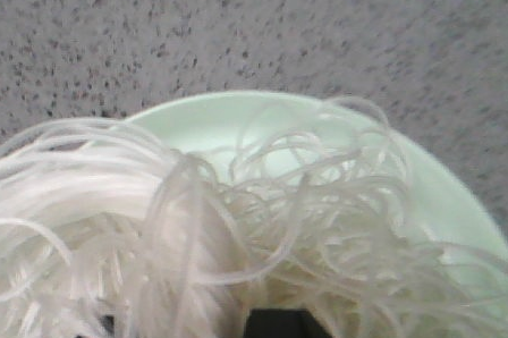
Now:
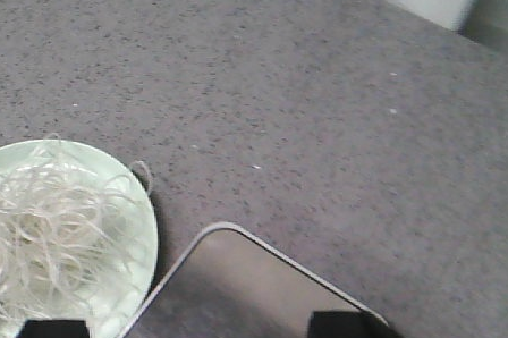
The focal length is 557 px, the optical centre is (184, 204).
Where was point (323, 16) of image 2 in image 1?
out of view
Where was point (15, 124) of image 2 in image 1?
[223, 44]
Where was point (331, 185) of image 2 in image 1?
out of view
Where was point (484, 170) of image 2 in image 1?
out of view
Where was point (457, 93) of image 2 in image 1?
out of view
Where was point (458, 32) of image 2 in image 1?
out of view
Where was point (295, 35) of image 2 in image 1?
out of view
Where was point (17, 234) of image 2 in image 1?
out of view
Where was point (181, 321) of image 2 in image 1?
out of view
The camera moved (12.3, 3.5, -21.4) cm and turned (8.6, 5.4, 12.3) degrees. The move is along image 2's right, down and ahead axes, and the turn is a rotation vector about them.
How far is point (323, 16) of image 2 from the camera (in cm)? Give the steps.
In image 1: out of view, so can't triangulate
Depth by eye ≈ 49.3 cm
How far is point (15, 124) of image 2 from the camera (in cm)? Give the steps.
In image 1: (223, 44)
Lens distortion: small
Corrected for the turn = (223, 44) rotated by (-8.6, -5.4, -12.3) degrees = (145, 132)
Parallax in x = 145 − 15 = 130 px
Pixels from centre = 145 − 184 = -39 px
Depth = (focal length × move right − pixels from centre × move ahead) / parallax = (557 × 12.3 − (-39) × (-21.4)) / 130 = (6851.1 − 834.6) / 130 = 6016.5 / 130 = 46.3 cm
